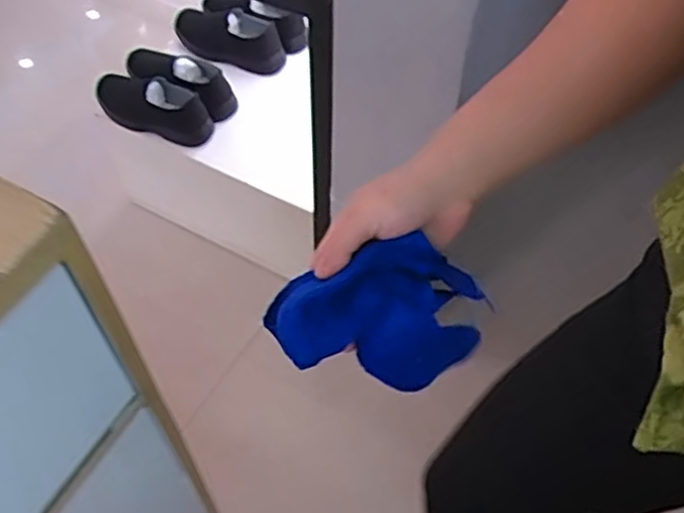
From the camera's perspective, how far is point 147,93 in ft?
4.744

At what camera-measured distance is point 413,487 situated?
3.716 ft

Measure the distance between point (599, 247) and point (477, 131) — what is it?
0.248 metres

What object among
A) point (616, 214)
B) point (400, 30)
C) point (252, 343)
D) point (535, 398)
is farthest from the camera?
point (252, 343)

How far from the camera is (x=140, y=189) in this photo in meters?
1.713

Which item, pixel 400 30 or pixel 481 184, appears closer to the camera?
pixel 481 184

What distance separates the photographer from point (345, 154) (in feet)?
3.896

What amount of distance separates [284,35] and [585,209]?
3.905 ft

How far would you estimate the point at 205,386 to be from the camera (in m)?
1.489

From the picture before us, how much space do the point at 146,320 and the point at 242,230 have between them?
30.4cm

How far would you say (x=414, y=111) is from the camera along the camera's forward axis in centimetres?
121.4

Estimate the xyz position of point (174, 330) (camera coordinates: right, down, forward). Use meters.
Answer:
(-0.384, 0.169, 1.531)

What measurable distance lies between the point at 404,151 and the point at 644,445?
0.889 metres

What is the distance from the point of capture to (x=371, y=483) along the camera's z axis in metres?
1.124

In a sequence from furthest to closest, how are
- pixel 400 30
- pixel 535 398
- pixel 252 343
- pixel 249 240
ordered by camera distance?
pixel 249 240 → pixel 252 343 → pixel 400 30 → pixel 535 398

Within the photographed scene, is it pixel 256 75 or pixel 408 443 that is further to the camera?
pixel 256 75

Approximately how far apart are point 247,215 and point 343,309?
1159mm

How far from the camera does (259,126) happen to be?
160.2 cm

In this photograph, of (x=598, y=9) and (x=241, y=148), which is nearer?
(x=598, y=9)

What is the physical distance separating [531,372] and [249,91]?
110.7cm

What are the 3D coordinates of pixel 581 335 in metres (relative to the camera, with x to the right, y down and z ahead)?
(0.225, 0.075, 0.652)

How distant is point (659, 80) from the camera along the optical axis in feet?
1.442

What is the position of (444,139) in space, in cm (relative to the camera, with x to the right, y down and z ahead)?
(6.8, -7.7, 45.1)
